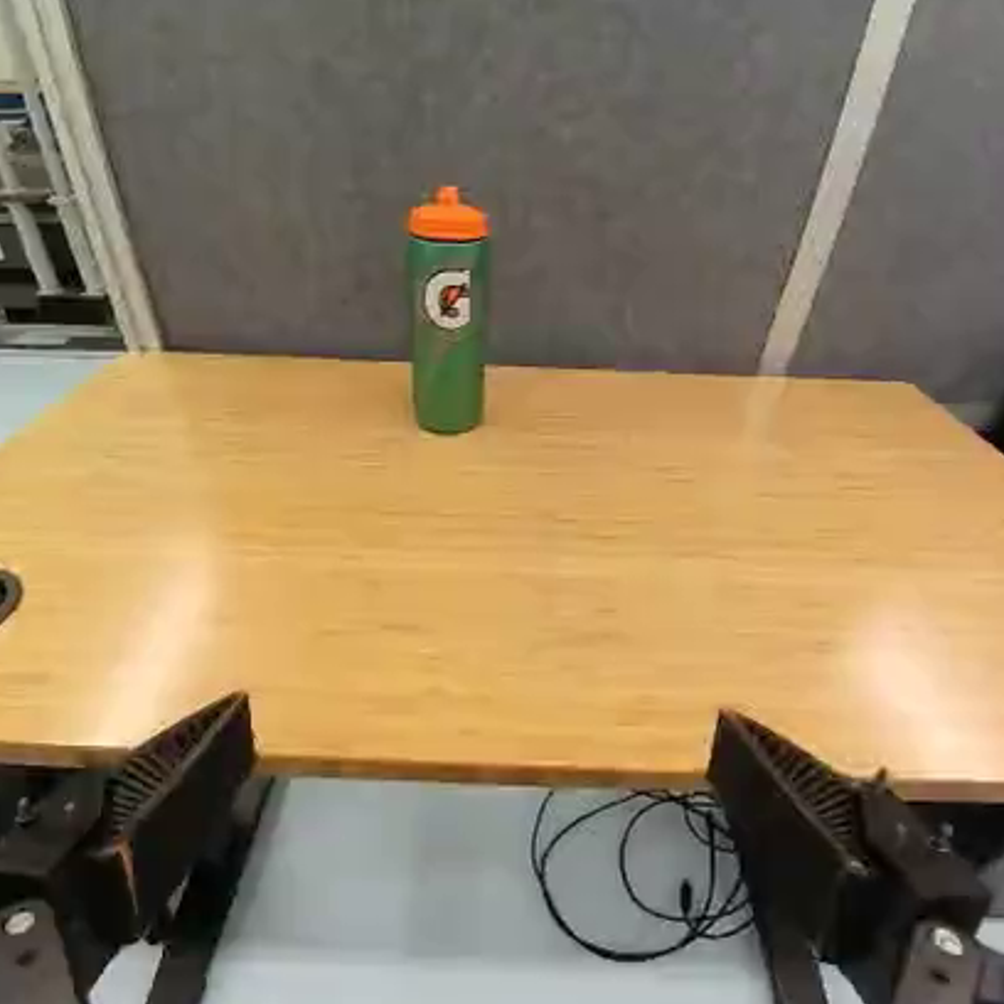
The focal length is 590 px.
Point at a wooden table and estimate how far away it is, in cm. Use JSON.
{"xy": [412, 562], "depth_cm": 46.0}
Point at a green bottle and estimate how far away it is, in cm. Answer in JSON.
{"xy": [446, 338], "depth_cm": 56.0}
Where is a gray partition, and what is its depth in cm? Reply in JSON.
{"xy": [483, 116], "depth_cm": 63.4}
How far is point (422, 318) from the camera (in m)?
0.56
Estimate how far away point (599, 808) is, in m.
1.01
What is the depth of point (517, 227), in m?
0.70
